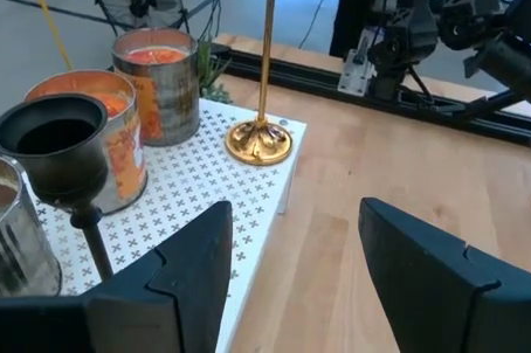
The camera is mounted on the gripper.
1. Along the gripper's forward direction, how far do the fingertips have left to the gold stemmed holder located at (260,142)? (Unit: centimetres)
24 centimetres.
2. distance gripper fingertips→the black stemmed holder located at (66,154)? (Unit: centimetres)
7 centimetres.
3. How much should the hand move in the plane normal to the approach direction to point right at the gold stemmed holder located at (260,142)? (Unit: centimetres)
Left by 1 centimetre / down by 6 centimetres.
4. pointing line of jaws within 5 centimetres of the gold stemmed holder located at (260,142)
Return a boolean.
False
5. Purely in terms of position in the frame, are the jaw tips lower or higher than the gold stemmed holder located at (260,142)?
The jaw tips are lower in the frame.
